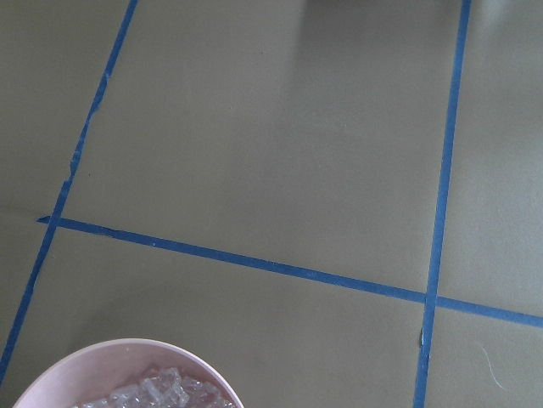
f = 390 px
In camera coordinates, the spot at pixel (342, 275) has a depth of 40cm.
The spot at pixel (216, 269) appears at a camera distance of 40cm.
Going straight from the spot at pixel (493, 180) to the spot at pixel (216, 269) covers 31cm.
